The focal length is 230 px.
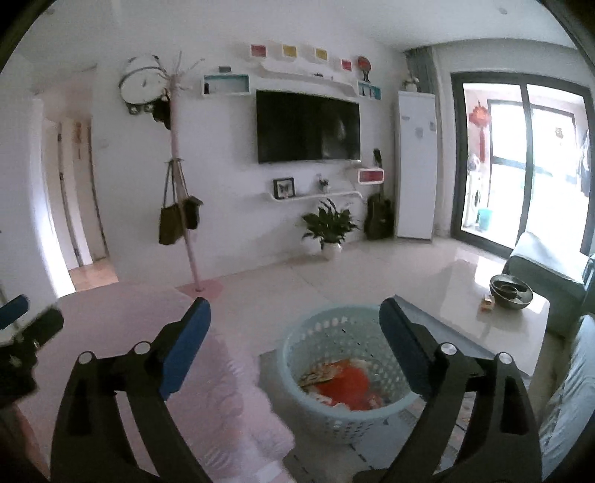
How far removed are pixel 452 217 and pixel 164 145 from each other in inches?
124.06

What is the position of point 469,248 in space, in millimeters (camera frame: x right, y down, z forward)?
(1990, 81, 2122)

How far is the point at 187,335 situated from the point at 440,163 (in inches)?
112.43

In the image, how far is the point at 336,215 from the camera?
200.9 cm

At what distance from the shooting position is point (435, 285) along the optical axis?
36.54 inches

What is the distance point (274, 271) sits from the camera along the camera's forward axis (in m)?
1.942

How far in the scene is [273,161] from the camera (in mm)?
1768

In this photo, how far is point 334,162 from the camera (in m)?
2.083

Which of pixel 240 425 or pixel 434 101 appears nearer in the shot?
pixel 240 425

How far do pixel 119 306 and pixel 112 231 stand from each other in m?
1.537

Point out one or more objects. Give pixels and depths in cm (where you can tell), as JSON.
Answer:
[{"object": "small packet", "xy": [488, 303], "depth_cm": 67.5}, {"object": "dark bowl", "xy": [511, 292]}]

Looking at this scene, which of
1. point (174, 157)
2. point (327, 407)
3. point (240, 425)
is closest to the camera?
point (240, 425)

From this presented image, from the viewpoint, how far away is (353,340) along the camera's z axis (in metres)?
0.460

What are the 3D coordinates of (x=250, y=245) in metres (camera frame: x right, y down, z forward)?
(-0.398, 0.033, 1.930)

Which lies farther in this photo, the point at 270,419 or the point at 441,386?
the point at 270,419

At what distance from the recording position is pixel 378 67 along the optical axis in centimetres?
197.5

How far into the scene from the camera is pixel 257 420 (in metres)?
0.176

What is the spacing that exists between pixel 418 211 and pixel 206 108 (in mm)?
2324
